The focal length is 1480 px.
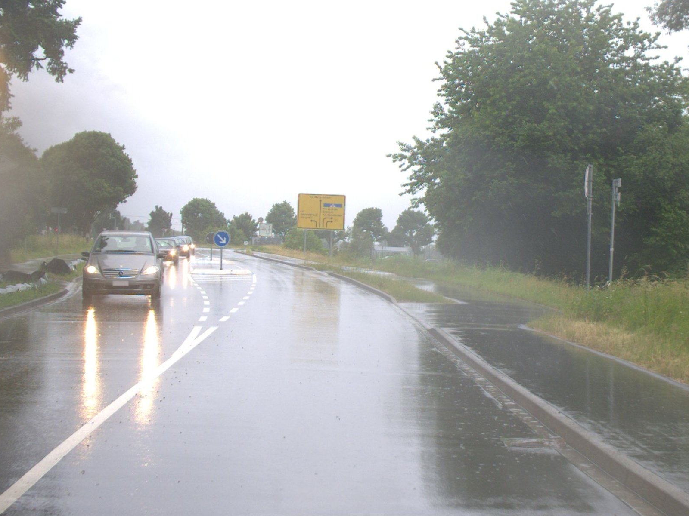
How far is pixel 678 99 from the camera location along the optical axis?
67.0 metres

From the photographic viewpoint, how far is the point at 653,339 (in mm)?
20995

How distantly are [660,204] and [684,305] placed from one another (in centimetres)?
4480

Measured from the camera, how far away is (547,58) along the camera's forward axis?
65664 millimetres

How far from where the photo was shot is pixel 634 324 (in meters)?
23.4

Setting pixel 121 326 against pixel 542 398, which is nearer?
pixel 542 398

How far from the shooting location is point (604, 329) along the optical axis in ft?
77.2

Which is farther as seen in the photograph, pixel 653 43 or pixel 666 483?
pixel 653 43

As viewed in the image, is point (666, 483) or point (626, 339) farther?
point (626, 339)

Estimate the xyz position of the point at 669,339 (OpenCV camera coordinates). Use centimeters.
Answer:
(447, 111, 2023)

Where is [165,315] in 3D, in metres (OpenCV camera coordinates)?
(-4.16, 1.34, 34.38)

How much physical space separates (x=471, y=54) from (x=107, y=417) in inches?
2262

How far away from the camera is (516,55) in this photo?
68.0 m

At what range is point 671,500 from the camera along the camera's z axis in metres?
8.50

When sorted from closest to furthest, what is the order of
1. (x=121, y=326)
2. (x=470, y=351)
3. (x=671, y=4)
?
(x=470, y=351) < (x=121, y=326) < (x=671, y=4)

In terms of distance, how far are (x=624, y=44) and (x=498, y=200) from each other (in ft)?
38.7

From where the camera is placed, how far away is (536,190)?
6441 cm

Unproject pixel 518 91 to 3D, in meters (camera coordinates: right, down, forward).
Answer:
(7.84, -7.46, 66.42)

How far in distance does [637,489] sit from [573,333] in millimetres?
14923

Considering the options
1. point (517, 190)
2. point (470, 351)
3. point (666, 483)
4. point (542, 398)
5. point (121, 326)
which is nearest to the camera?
point (666, 483)

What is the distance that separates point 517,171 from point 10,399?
3849cm

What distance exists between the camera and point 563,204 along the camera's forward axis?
6792 centimetres

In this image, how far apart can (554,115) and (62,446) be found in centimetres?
5750
